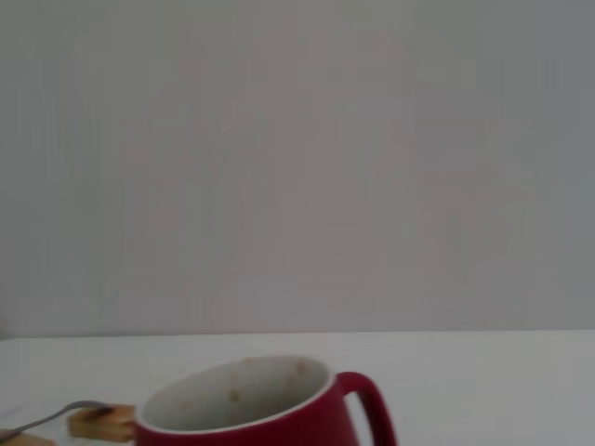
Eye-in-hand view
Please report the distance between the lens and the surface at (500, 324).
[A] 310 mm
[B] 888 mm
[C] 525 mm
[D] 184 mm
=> [C]
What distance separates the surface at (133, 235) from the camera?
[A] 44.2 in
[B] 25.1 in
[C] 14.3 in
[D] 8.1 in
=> [B]
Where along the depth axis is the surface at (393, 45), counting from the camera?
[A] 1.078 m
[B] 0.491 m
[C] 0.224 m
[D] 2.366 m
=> [B]
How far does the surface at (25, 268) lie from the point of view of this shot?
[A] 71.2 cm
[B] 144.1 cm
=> [A]
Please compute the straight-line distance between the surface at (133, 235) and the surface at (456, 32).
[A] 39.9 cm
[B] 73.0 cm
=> [A]
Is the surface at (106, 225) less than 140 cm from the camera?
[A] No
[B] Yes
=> [B]
